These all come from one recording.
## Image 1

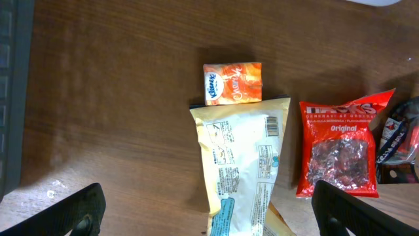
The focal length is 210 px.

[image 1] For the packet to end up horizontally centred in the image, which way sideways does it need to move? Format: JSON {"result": "left"}
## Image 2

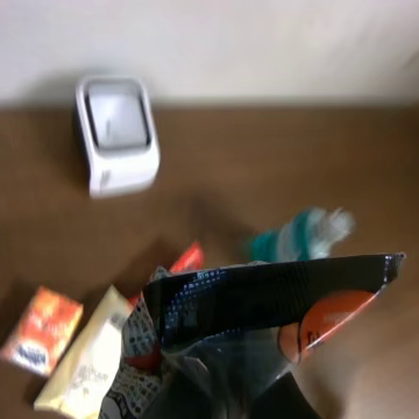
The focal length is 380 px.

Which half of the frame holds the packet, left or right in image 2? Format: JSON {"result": "left"}
